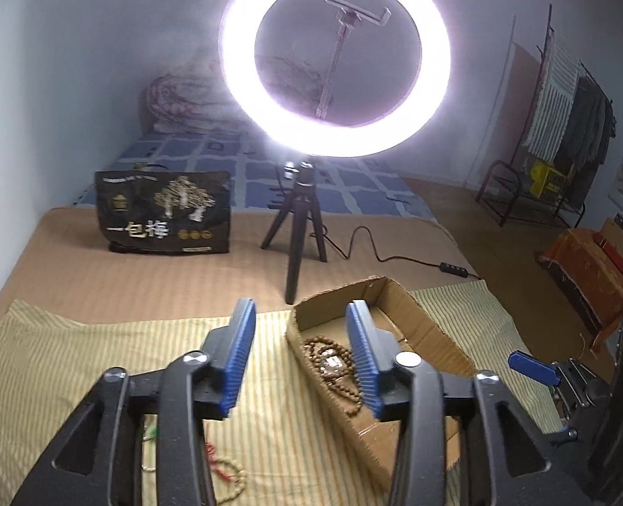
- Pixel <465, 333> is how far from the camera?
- 40.7 cm.
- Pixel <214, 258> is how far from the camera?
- 45.6 cm.
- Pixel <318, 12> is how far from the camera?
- 103.3 cm.
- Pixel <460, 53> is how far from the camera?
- 131.4 cm.
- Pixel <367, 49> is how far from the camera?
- 124.8 cm.
